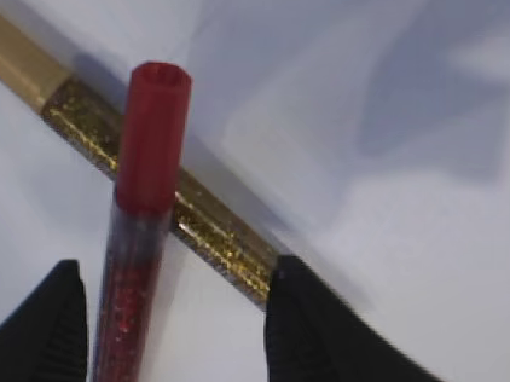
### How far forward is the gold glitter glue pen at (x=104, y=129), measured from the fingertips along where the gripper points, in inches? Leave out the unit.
1.4

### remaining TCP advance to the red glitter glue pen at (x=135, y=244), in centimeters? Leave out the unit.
1.9

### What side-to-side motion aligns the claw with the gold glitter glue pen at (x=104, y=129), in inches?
0.6 to the left

